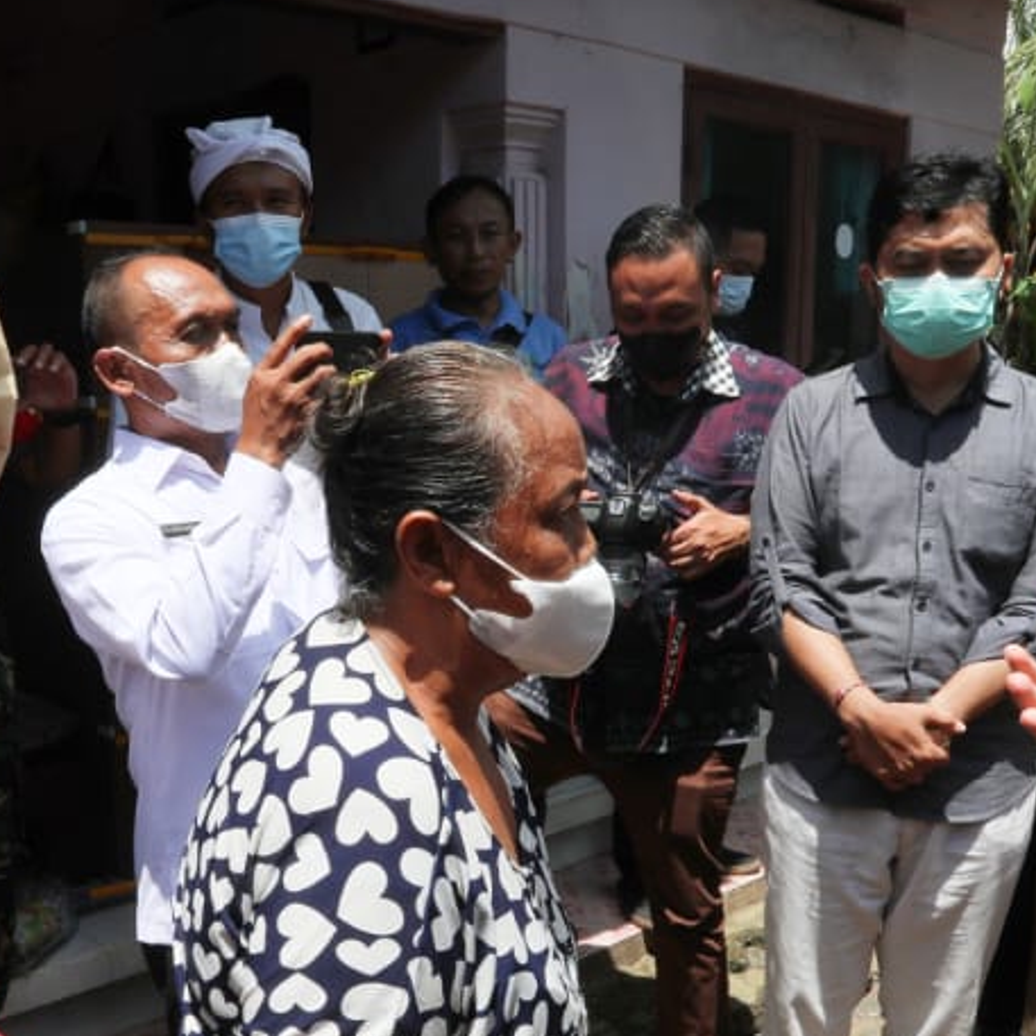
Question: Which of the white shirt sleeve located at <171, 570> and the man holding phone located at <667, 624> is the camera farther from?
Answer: man holding phone

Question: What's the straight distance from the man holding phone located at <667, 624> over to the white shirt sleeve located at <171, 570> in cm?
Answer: 83

